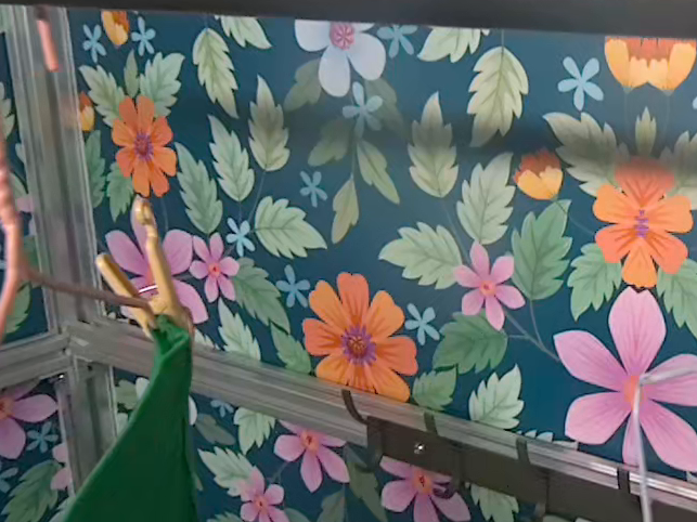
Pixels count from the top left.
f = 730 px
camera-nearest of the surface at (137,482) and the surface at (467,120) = surface at (137,482)
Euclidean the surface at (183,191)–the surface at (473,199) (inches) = 12
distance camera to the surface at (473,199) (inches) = 21
